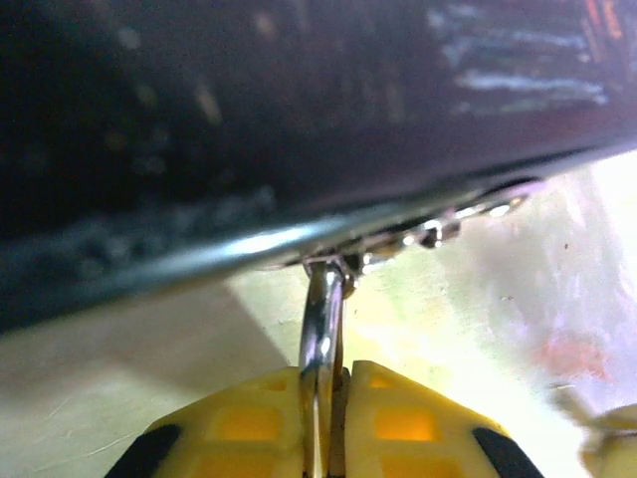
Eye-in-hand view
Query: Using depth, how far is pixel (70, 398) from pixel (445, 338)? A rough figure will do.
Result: ~5 in
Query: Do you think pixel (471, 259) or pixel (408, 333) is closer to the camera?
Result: pixel (408, 333)
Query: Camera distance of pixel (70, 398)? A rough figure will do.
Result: ~3 in
